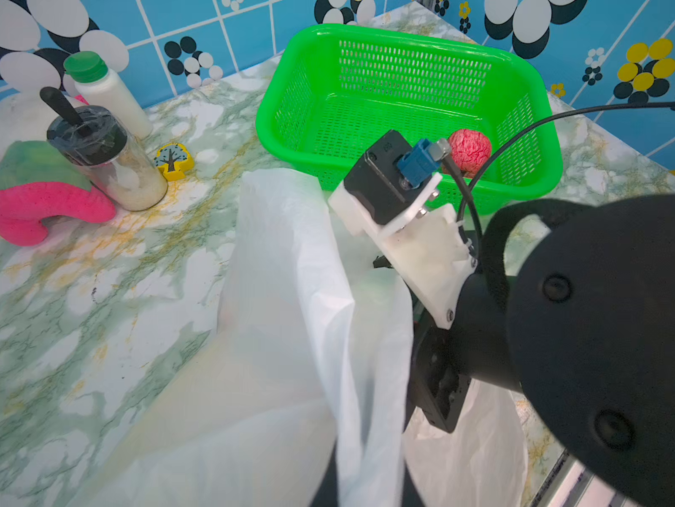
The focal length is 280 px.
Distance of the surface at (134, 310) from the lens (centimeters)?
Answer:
35.3 cm
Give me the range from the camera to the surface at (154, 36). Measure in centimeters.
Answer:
45.7 cm
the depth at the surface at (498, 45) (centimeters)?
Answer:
60.3 cm
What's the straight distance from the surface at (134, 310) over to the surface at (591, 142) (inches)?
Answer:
28.8 in
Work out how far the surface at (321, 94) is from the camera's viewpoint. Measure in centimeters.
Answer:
48.4 cm
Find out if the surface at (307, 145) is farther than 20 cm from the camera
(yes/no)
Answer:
Yes
